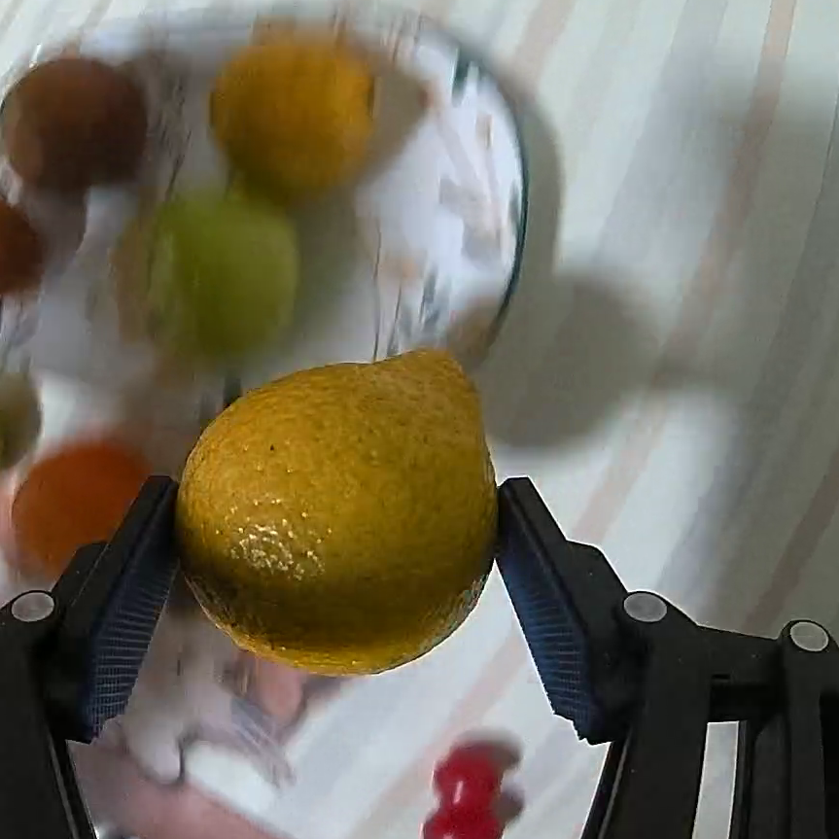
> A puck slides from the green apple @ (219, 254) horizontally toward the left border of the image. Will it go over the image's central vertical line?
no
> If the yellow lemon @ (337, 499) and the green apple were towed in a line straight toward the camera, would the green apple be in front?
no
> If a finger tracing straight across the picture must touch the green apple before the smaller orange @ (78, 490), does it start from the left or right?
right
> Moving a pointer rightward across the image, is the yellow lemon reached after the smaller orange @ (78, 490)?
yes
